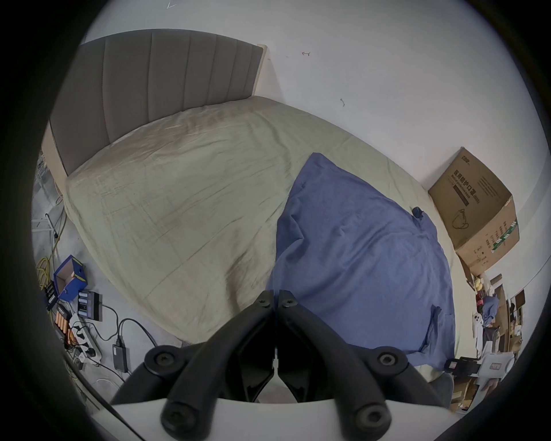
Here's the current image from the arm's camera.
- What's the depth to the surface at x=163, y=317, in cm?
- It's roughly 13.7 centimeters from the lens.
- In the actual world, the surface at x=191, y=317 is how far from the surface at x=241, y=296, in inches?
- approx 2.6 inches
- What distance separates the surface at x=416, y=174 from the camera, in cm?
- Close to 88.4 centimeters.
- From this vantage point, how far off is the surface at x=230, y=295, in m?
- Roughly 0.179 meters from the viewpoint.
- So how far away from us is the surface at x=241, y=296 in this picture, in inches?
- Maybe 7.2 inches.
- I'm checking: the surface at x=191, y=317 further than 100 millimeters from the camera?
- yes
